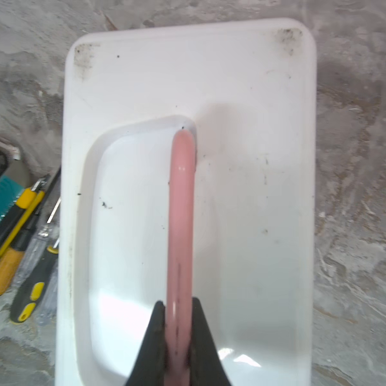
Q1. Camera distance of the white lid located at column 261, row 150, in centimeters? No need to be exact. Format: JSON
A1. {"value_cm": 12}

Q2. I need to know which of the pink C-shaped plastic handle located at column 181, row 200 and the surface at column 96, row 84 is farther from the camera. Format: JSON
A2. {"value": "surface at column 96, row 84"}

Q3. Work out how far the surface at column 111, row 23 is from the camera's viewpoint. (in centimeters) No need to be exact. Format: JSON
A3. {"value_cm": 25}

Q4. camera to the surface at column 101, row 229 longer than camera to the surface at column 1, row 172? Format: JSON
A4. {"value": false}

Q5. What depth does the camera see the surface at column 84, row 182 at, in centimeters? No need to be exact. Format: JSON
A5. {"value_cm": 11}

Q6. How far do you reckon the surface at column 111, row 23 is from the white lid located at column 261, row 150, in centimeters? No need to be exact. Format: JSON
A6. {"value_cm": 25}

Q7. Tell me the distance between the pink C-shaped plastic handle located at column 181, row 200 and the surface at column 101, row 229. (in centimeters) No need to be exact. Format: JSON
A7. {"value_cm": 6}

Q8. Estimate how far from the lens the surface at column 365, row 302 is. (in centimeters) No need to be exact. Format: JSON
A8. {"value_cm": 24}

